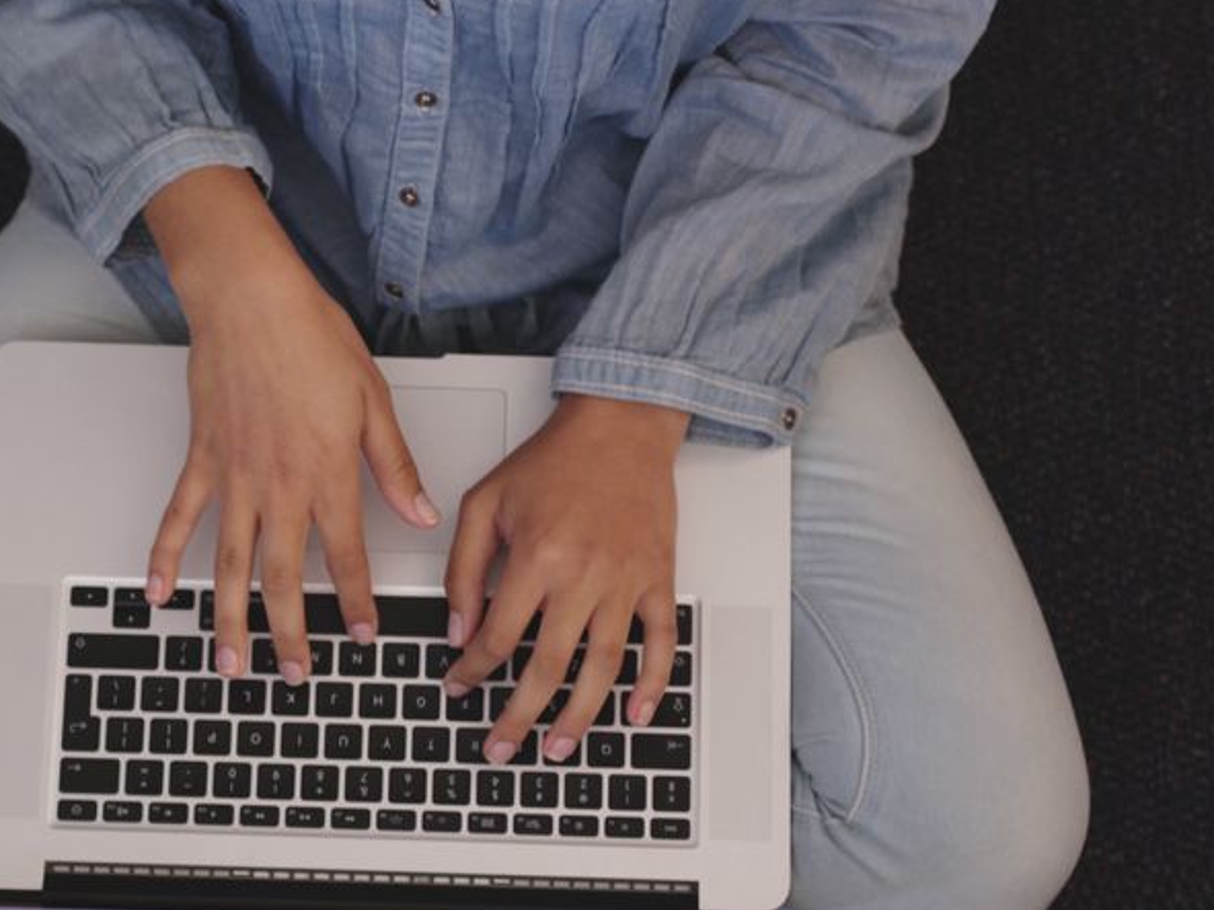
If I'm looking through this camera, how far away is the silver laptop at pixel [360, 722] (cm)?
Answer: Around 99.2 centimeters.
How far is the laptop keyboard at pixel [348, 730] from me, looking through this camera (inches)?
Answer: I'd say 39.1 inches.
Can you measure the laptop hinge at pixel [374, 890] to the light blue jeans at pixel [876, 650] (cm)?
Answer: Roughly 24.9 centimeters.
